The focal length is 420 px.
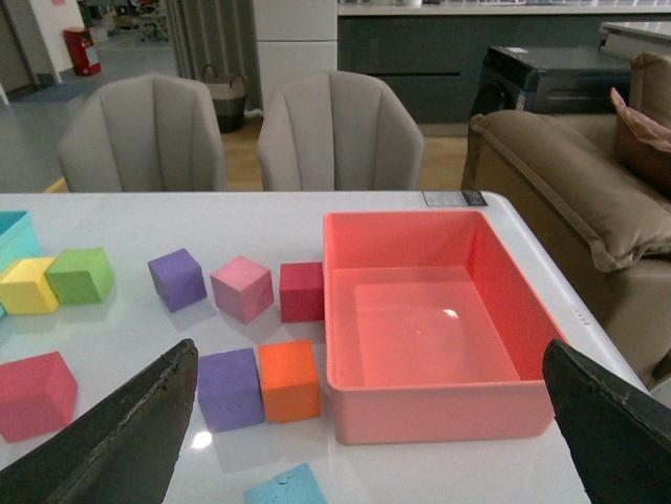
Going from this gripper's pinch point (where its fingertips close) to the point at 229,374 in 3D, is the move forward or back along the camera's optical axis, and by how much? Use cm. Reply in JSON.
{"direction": "forward", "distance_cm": 33.0}

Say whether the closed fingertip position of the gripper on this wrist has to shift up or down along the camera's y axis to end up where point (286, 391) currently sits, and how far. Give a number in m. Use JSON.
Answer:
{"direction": "down", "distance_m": 0.113}

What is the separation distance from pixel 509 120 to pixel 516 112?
6.0cm

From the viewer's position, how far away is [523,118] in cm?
151.0

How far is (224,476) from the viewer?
40.8cm

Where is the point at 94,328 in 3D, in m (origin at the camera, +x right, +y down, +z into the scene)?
(-0.332, 0.098, 0.572)

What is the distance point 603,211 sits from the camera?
99.5 centimetres

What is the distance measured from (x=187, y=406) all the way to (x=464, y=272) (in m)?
0.64

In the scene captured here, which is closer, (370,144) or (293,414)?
(293,414)

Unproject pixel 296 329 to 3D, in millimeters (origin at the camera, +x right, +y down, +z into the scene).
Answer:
(-55, 100, 578)

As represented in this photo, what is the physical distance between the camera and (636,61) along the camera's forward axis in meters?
1.44

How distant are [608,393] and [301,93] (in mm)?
1168

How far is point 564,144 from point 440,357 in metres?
1.07

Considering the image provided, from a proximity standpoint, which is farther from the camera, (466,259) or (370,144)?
(370,144)

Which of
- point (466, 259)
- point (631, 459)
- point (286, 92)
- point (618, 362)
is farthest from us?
point (286, 92)

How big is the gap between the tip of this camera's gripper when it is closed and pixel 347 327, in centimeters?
48.0

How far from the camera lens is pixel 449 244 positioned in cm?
66.3

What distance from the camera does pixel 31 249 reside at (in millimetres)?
638

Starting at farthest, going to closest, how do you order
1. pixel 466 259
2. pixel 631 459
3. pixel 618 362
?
pixel 466 259
pixel 618 362
pixel 631 459

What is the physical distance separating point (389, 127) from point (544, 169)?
495 mm

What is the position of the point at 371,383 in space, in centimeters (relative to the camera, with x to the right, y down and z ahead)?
(4.3, 15.1, 49.6)

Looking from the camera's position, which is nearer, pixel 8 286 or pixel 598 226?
pixel 8 286

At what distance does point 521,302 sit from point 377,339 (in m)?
0.18

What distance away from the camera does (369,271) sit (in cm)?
68.1

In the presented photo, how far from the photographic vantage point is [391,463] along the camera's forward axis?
16.57 inches

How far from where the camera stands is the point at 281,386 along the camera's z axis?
0.42 metres

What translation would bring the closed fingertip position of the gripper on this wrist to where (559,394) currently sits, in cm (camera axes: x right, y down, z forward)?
(4.2, 0.8, -0.8)
